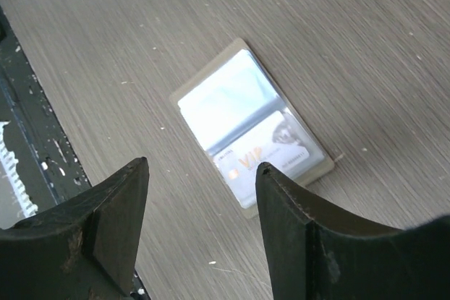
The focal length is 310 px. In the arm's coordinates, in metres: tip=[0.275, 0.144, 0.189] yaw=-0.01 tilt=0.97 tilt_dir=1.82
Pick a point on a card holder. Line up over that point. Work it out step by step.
Card holder: pixel (252, 127)
Spot straight below the gripper: (265, 156)
Error right in the image: about -0.011 m
Error up in the image: about 0.030 m
Image right, in the arm's axes = (cos(yaw), sin(yaw)) = (cos(-0.01), sin(-0.01)) = (1.000, -0.010)
Image up, in the arm's axes = (-sin(yaw), cos(yaw)) = (0.010, 1.000)
Move = error right * image right + error up * image up = -0.011 * (1.000, -0.010) + 0.030 * (0.010, 1.000) = (-0.011, 0.030) m
Goal = tip + move = (0.275, 0.144) + (-0.011, 0.030) = (0.264, 0.174) m
Distance to move = sqrt((-0.011)^2 + 0.030^2) = 0.032 m
Lined up before the move (within 0.02 m)? 0.032 >= 0.02, so no
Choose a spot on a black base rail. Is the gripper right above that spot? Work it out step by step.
Black base rail: pixel (13, 97)
Spot straight below the gripper: (265, 156)
Error right in the image: about -0.372 m
Error up in the image: about 0.081 m
Image right, in the arm's axes = (cos(yaw), sin(yaw)) = (cos(-0.01), sin(-0.01)) = (1.000, -0.010)
Image up, in the arm's axes = (-sin(yaw), cos(yaw)) = (0.010, 1.000)
Move = error right * image right + error up * image up = -0.372 * (1.000, -0.010) + 0.081 * (0.010, 1.000) = (-0.371, 0.085) m
Goal = tip + move = (0.275, 0.144) + (-0.371, 0.085) = (-0.096, 0.229) m
Distance to move = sqrt((-0.371)^2 + 0.085^2) = 0.381 m
Lined up (within 0.02 m)? 0.381 >= 0.02, so no
